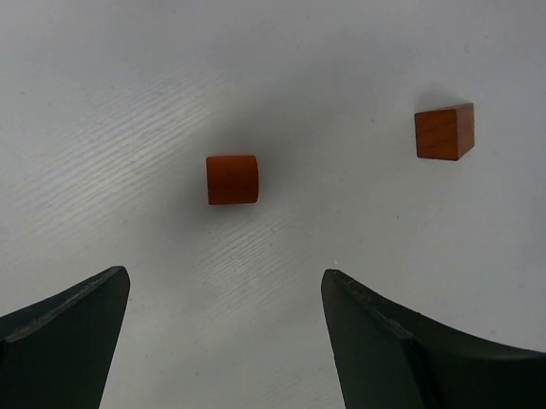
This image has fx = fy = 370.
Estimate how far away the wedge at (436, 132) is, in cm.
22.6
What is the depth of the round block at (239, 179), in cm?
21.8
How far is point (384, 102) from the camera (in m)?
0.240
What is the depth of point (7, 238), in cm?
23.6
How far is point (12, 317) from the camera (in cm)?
9.2
